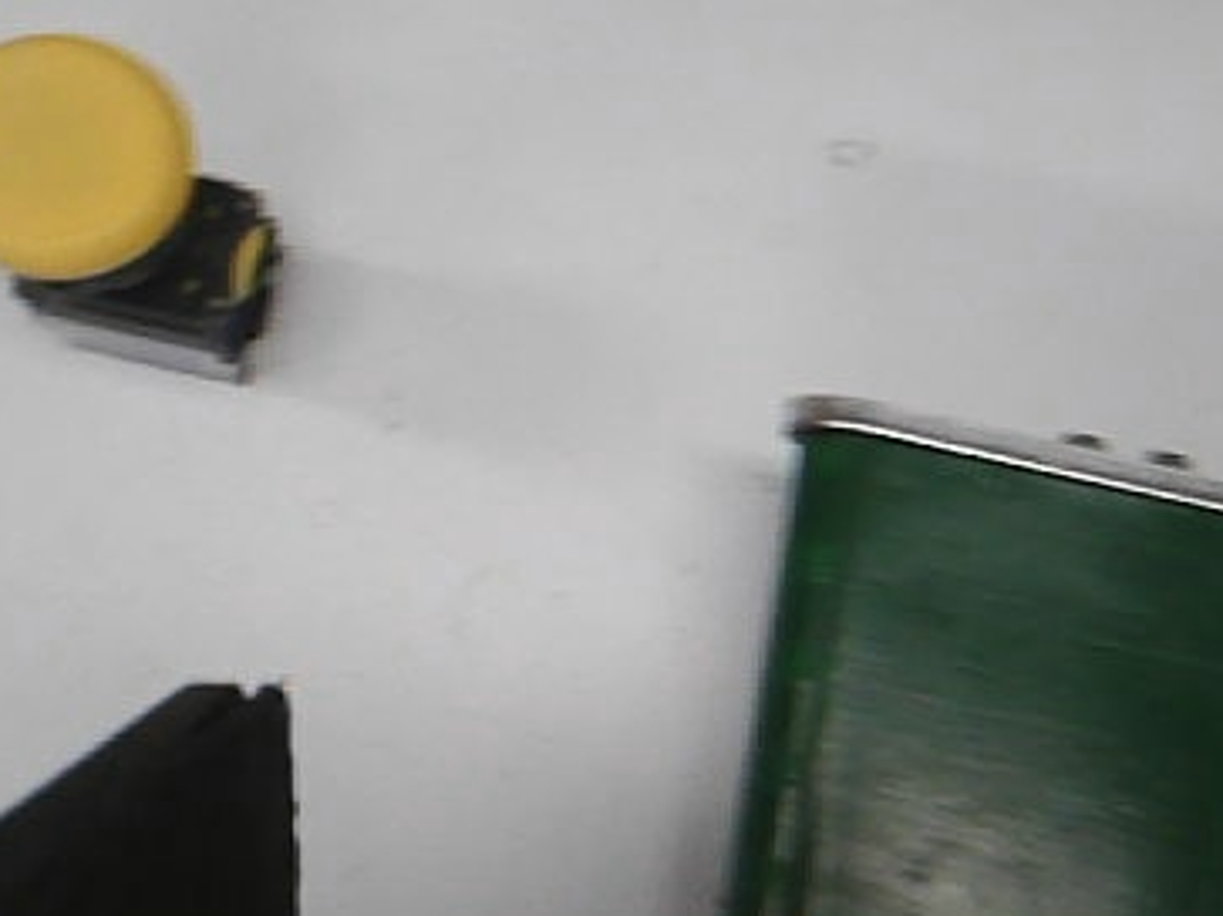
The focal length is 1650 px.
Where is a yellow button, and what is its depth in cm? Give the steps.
Location: (62, 159)
Edge pixels: (58, 35), (58, 277)
Size in the image = 277 − 35 = 242 px
Real size ≈ 3.7 cm
Depth = focal length × real size ÷ size in the image = 1650 × 3.7 ÷ 242 = 25.2 cm
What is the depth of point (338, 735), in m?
0.296
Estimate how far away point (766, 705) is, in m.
0.243
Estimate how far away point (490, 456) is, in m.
0.311
